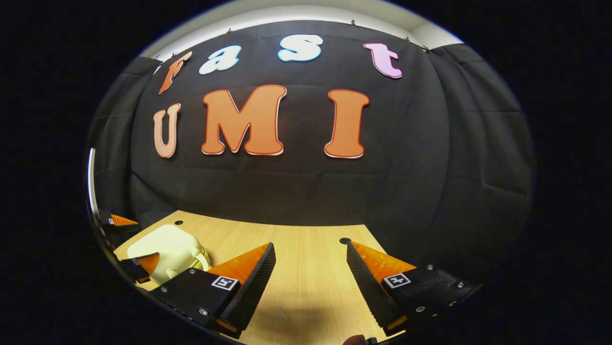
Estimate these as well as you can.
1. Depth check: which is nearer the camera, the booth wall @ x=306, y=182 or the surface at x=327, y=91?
the surface at x=327, y=91
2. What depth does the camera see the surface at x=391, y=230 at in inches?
26.7 inches
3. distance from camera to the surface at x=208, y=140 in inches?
20.3 inches
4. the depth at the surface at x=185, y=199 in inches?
24.1 inches
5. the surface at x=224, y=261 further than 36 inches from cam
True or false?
false
